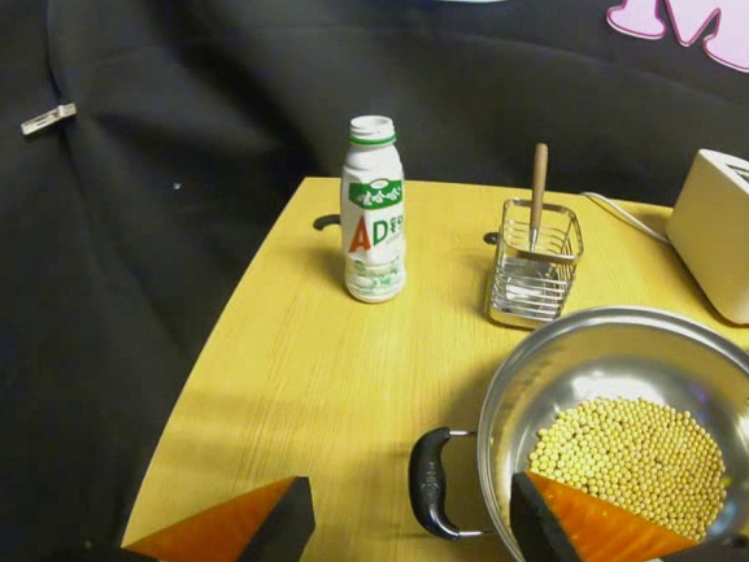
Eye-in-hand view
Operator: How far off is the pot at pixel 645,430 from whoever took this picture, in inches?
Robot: 12.1 inches.
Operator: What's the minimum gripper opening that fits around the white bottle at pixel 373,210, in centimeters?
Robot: 5.6 centimeters.
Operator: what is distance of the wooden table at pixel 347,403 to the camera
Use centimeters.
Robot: 33.3 centimeters.
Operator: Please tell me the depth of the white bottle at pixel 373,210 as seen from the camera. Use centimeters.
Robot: 35.2 centimeters.
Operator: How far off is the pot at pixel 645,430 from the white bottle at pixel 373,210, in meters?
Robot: 0.320 meters.
